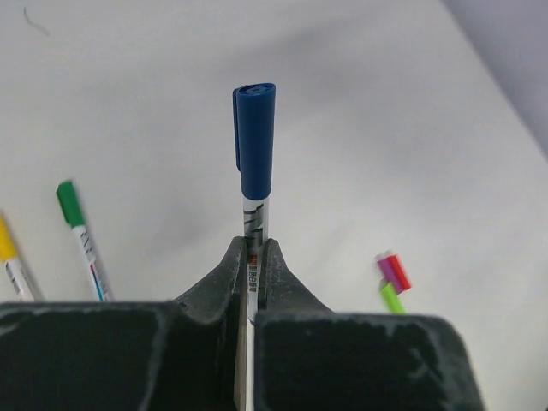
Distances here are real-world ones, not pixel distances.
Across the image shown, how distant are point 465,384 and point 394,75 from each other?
0.520 meters

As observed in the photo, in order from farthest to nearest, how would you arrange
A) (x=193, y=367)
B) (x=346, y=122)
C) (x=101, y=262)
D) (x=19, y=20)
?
(x=346, y=122), (x=19, y=20), (x=101, y=262), (x=193, y=367)

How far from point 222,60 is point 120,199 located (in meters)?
0.201

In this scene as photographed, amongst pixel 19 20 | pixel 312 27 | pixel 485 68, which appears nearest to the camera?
pixel 19 20

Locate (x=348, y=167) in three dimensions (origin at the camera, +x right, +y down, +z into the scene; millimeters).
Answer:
(90, -49, 405)

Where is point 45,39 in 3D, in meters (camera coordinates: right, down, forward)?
(-0.223, -0.165, 0.325)

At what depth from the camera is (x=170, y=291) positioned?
29.8cm

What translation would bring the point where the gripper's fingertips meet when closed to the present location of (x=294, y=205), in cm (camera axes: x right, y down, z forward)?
(2.2, -2.1, 21.6)

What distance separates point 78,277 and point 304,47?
0.373m

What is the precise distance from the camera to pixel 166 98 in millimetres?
351

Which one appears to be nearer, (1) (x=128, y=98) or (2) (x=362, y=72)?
(1) (x=128, y=98)

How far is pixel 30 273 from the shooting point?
0.872 ft

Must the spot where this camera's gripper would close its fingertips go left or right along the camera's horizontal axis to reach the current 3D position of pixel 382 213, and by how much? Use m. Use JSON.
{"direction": "right", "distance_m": 0.130}

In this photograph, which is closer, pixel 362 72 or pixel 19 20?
pixel 19 20

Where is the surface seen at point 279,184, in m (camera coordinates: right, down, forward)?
(0.007, -0.025, 0.366)

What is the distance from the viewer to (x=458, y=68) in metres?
0.539

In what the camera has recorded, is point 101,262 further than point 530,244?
No

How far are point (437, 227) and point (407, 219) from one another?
48 millimetres

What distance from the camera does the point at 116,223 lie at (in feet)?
0.980

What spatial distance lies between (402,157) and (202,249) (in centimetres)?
28.7

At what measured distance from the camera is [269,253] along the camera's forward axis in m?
0.123

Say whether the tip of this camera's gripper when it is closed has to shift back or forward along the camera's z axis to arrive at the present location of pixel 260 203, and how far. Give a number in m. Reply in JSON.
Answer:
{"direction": "back", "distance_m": 0.024}

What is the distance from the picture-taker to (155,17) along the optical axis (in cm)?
37.4

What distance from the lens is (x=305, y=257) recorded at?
35.2cm

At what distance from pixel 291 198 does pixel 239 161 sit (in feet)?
0.826

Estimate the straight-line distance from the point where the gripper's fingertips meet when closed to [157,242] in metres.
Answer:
0.191

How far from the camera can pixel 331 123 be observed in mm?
416
